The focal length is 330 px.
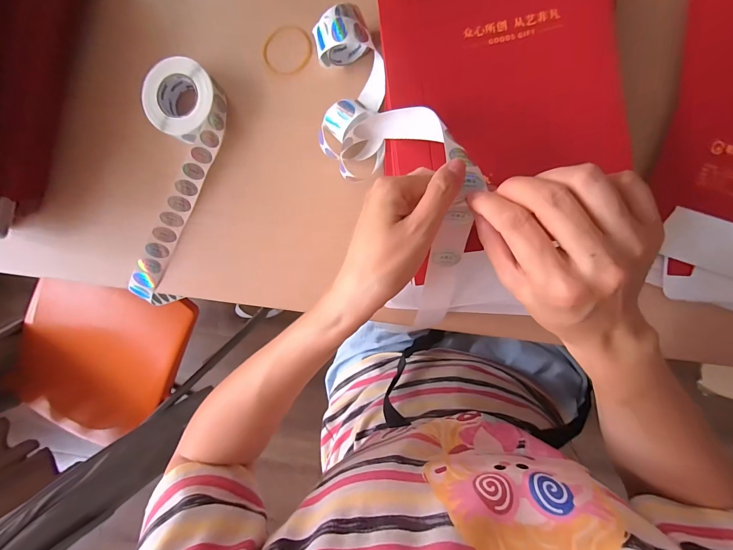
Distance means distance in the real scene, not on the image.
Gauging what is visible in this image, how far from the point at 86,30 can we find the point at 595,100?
52.3cm

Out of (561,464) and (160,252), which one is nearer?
(561,464)

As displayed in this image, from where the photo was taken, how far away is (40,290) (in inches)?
28.62

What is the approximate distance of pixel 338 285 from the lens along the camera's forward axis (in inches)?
8.54

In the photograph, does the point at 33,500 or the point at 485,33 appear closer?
the point at 485,33

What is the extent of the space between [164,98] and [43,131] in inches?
5.59

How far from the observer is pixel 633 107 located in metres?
0.310

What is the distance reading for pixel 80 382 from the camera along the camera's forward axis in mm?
798

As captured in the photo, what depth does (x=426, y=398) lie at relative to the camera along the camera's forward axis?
39.8 cm

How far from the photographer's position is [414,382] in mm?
426

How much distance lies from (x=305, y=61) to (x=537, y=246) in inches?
11.92

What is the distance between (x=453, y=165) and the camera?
0.208 meters

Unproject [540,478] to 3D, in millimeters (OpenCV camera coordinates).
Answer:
(124, 144, 234)

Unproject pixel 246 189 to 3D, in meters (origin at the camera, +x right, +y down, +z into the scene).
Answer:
(-0.138, -0.098, 0.380)

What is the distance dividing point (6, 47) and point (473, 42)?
0.429 metres

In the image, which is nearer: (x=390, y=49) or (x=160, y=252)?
(x=390, y=49)

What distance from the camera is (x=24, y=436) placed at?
2.508 ft

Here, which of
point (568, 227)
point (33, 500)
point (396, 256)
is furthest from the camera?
point (33, 500)

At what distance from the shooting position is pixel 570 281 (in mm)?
164

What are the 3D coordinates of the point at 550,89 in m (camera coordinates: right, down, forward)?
(0.153, -0.154, 0.274)

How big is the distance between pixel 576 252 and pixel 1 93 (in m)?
0.496

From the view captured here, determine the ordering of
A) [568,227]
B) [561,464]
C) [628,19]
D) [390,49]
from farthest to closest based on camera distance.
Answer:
[628,19], [390,49], [561,464], [568,227]

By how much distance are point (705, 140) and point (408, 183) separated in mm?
299
